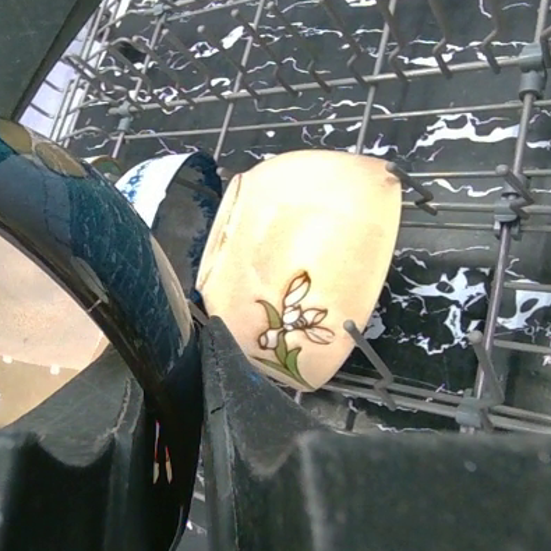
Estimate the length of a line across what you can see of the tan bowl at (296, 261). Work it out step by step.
Actual span ≈ 7.8 cm
Edge pixels: (213, 228), (381, 289)
Apparent span = sqrt((381 - 213)^2 + (289 - 228)^2) = 179 px
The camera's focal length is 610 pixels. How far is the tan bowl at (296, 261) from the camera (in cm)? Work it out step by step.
Distance = focal length * actual span / apparent span = 610 * 7.8 / 179 = 26.6 cm
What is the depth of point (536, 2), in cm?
36.5
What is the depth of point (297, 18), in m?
0.486
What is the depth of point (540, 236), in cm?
31.4
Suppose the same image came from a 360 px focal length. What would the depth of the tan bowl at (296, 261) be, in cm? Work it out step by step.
Distance = focal length * actual span / apparent span = 360 * 7.8 / 179 = 15.7 cm
